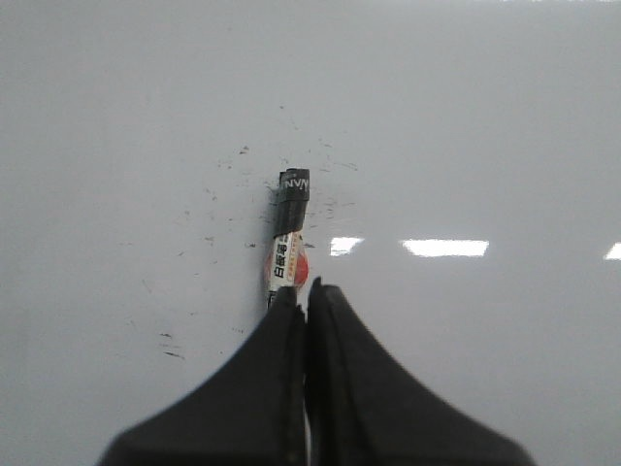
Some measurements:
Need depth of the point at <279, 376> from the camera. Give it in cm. Around 8 centimetres.
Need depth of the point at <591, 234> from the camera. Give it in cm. Around 34 centimetres.
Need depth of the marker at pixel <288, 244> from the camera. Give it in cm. Around 30 centimetres.
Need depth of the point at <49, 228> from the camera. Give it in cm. Around 33 centimetres.
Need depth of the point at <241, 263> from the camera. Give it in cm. Around 33 centimetres.
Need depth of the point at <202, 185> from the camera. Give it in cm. Around 34 centimetres.
